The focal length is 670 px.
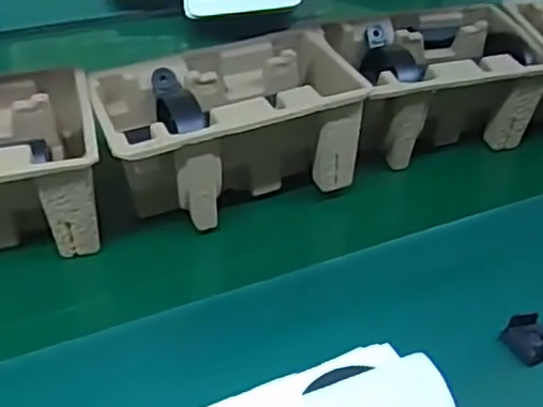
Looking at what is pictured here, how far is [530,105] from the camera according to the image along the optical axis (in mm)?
692

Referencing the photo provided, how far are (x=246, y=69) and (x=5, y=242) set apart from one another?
10.66 inches

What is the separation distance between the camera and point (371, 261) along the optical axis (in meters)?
0.615

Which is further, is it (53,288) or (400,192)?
(400,192)

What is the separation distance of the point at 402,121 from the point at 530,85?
0.472 ft

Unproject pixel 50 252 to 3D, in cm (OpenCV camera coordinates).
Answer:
(-18.8, 4.2, 58.4)

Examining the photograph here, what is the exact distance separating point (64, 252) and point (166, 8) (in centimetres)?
47.4

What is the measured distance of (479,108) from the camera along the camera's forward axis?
27.69 inches

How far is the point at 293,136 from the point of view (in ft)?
2.016

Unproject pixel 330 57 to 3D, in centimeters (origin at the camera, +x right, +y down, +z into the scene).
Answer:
(5.7, -14.1, 64.9)

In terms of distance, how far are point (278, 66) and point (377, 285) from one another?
226 millimetres

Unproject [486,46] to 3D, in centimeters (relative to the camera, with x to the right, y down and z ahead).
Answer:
(23.5, -17.1, 72.7)

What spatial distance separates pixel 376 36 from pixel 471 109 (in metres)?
0.126

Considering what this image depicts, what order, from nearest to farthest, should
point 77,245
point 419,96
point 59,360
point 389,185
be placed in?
1. point 59,360
2. point 77,245
3. point 419,96
4. point 389,185

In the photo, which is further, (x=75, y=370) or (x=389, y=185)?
(x=389, y=185)

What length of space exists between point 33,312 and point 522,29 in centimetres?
56.4

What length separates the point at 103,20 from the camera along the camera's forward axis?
3.131 feet

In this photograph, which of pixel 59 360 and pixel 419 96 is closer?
pixel 59 360

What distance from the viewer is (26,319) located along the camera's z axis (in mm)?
569

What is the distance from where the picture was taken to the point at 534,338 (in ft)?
1.723

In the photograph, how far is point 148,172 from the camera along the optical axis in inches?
21.67

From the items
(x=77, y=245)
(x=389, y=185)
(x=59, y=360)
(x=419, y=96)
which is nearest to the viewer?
(x=59, y=360)

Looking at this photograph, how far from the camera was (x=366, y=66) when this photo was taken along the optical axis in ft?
2.309
